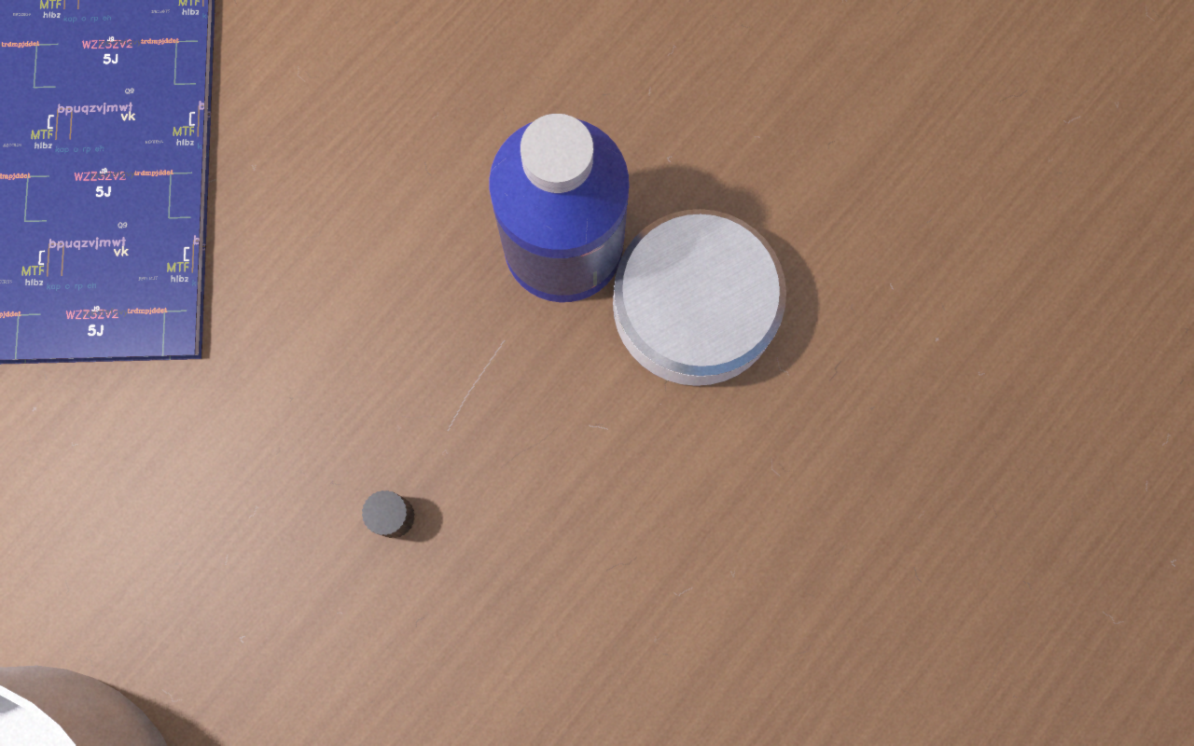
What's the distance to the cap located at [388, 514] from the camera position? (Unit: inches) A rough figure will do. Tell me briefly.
About 22 inches.
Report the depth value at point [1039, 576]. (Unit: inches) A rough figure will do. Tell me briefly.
Close to 23 inches.
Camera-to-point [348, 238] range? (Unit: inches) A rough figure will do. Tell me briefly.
Roughly 24 inches from the viewpoint.
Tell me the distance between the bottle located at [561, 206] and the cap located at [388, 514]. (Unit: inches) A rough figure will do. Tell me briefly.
Around 7 inches, point to point.
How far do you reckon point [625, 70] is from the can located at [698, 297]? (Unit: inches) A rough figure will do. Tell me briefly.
It's about 6 inches.
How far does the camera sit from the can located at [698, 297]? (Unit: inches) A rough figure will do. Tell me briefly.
Estimated at 23 inches.
